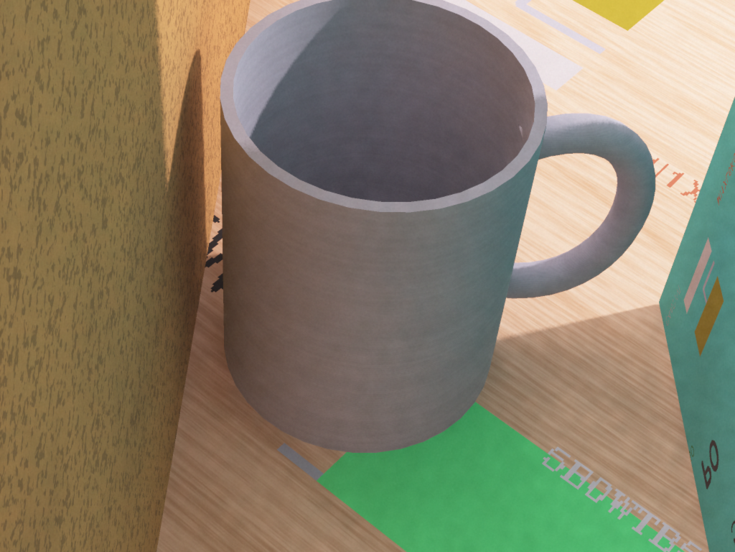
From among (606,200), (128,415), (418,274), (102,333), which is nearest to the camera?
(102,333)

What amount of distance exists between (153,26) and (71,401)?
0.086 metres

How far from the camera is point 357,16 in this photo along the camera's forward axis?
1.129 ft

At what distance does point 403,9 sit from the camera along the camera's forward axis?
343 mm

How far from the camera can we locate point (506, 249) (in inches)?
12.88

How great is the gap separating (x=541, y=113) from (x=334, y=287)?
0.207 feet

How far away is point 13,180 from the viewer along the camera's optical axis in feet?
0.536

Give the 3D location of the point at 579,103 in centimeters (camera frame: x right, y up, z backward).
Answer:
(7.2, 5.9, -46.2)

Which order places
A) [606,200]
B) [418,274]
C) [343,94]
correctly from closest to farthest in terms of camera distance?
[418,274]
[343,94]
[606,200]

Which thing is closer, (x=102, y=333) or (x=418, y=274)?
(x=102, y=333)

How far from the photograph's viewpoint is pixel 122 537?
28.0cm

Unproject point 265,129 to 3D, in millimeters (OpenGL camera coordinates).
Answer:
(-27, 38, -355)

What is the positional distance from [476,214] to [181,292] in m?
0.087

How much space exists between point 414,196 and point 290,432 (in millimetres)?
78

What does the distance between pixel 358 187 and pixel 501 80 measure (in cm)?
6.9

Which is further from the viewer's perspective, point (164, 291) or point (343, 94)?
point (343, 94)

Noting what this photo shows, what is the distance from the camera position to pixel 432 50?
0.350 m

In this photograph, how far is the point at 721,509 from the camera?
0.344 m

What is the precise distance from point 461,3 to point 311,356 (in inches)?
7.93

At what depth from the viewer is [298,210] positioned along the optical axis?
0.300 meters

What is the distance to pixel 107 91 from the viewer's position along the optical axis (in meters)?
0.220

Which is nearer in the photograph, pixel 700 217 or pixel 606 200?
pixel 700 217

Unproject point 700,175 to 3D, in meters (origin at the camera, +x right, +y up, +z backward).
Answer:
(0.109, 0.033, -0.443)
